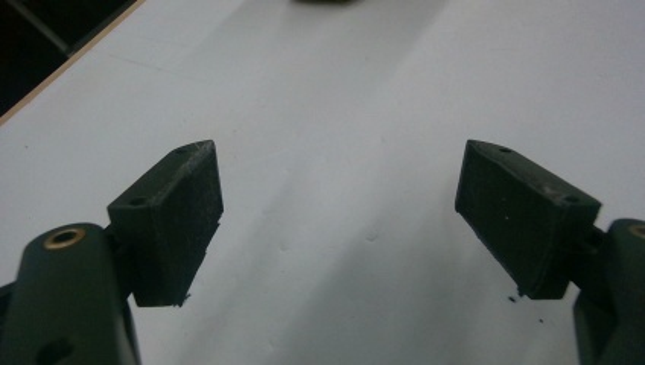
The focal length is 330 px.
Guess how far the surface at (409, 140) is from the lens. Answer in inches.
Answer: 5.6 in
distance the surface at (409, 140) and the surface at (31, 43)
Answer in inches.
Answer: 64.6 in
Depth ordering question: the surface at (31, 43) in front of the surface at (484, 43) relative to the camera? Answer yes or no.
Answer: no
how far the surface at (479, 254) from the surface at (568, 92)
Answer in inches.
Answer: 3.1 in
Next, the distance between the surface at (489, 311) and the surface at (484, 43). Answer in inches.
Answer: 4.9 in
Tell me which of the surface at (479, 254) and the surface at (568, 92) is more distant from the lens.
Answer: the surface at (568, 92)
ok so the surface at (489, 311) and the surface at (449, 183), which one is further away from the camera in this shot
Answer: the surface at (449, 183)
